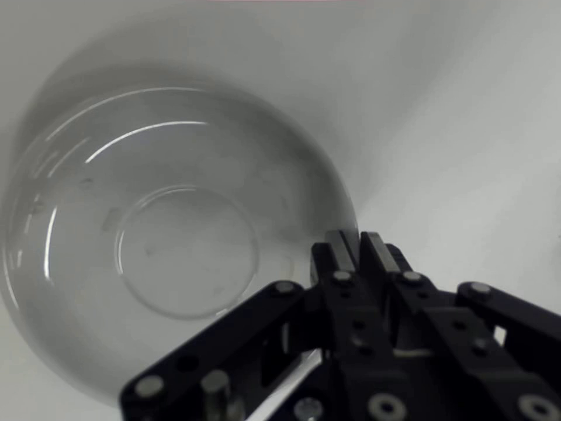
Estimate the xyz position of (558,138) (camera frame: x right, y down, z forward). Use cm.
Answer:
(12.6, -3.2, 18.4)

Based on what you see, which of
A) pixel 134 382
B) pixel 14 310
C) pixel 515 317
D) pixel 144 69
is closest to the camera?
pixel 134 382

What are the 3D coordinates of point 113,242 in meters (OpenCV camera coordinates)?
(-0.078, 0.015, 0.185)

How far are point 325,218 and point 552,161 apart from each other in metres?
0.107

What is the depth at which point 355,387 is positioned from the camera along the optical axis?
0.074 metres

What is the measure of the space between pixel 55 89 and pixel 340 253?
0.130 m

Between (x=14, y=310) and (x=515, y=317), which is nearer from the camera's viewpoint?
(x=515, y=317)

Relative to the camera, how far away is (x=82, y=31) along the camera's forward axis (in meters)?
0.154

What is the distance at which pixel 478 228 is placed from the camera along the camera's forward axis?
190mm

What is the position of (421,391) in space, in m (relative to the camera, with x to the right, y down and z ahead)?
(0.028, 0.036, 0.080)

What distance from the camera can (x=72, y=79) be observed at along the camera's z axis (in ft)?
0.520

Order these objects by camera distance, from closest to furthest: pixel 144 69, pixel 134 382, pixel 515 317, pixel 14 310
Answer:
pixel 134 382, pixel 515 317, pixel 144 69, pixel 14 310

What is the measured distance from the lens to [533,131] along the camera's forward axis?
0.182 m

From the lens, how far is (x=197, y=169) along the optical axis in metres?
0.180

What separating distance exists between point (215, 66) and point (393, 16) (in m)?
0.076

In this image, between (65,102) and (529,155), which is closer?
(65,102)

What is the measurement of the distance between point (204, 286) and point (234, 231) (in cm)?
3.2

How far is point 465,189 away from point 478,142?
0.022m

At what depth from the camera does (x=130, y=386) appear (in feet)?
0.268

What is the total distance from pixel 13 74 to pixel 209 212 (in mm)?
95

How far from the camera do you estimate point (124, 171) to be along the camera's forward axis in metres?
0.177

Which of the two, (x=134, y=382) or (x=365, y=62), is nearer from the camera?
(x=134, y=382)

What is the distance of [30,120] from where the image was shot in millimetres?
161
